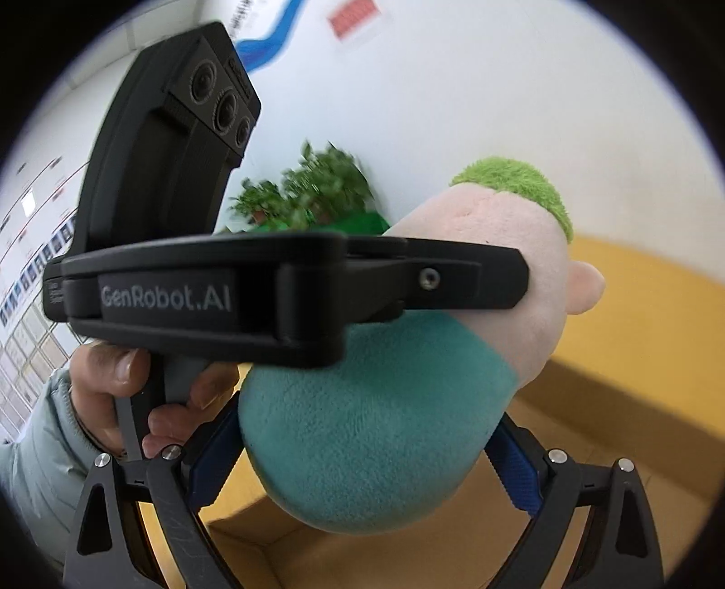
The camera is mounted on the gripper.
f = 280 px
measured depth of point [340, 396] (meters): 0.076
measured depth of point [340, 113] (meters): 0.897
measured depth of point [188, 427] (meters): 0.099
measured depth of point [229, 414] (meters): 0.091
